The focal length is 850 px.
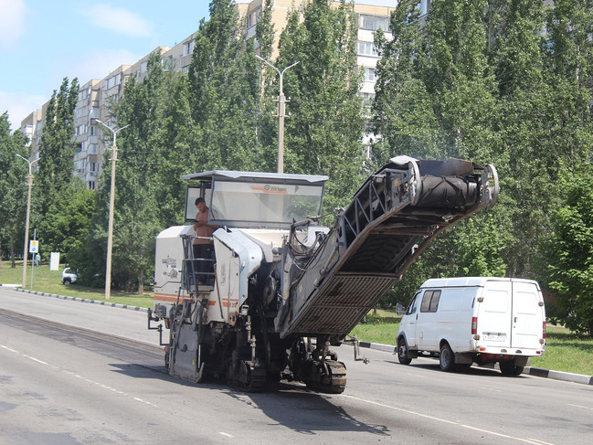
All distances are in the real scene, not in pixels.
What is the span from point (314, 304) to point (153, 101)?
51.9 metres

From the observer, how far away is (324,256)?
11.5 m

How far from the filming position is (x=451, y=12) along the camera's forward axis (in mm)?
40881

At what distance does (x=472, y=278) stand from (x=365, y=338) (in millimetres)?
8546

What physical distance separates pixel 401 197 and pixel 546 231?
31.6m

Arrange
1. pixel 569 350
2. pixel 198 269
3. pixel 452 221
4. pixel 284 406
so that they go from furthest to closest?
1. pixel 569 350
2. pixel 198 269
3. pixel 284 406
4. pixel 452 221

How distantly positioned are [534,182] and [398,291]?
8.05 metres

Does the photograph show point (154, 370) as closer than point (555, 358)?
Yes

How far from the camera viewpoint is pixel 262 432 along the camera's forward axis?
10.2 m

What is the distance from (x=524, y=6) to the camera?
44.8 metres

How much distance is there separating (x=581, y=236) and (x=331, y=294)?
725 inches

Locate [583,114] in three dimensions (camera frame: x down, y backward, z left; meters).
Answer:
(-5.09, -40.00, -13.55)

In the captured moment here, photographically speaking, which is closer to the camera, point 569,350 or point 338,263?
point 338,263

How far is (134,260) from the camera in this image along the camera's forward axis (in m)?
58.2

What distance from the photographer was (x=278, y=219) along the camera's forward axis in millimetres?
15476

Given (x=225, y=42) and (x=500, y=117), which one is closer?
(x=500, y=117)

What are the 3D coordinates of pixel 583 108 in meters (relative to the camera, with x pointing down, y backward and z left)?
(-5.39, -39.94, -13.53)

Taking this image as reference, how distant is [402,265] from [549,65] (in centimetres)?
3418

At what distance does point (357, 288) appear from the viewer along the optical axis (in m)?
11.9

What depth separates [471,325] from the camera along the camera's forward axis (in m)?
19.8

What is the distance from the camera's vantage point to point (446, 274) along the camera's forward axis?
1514 inches

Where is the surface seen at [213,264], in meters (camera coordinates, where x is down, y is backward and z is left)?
(0.74, -14.99, 1.46)

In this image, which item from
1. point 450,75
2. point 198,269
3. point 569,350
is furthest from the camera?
point 450,75
